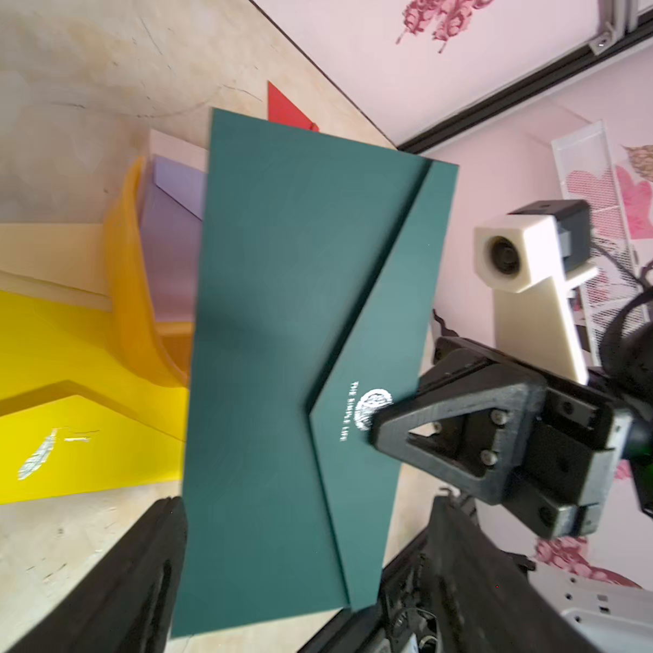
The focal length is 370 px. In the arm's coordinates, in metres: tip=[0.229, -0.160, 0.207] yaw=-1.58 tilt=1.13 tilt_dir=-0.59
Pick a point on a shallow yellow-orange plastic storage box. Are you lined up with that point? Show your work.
Shallow yellow-orange plastic storage box: at (129, 294)
Where the gripper would land if it went straight down: (45, 494)
Gap right in the picture ~ 0.007 m
Gap up in the picture ~ 0.108 m
Picture right, in the arm's axes = (cos(yaw), sin(yaw)) = (cos(-1.58), sin(-1.58)) = (-0.009, -1.000)
Picture up, in the arm's axes = (-sin(yaw), cos(yaw)) = (1.000, -0.009)
Move = gap right * picture right + gap up * picture up = 0.007 * (-0.009, -1.000) + 0.108 * (1.000, -0.009) = (0.108, -0.008) m
New position = tip + move = (0.229, -0.160) + (0.108, -0.008) = (0.337, -0.168) m
Length of the move = sqrt(0.108**2 + (-0.008)**2) = 0.108 m
Lined up (within 0.02 m)? 0.108 >= 0.02, so no
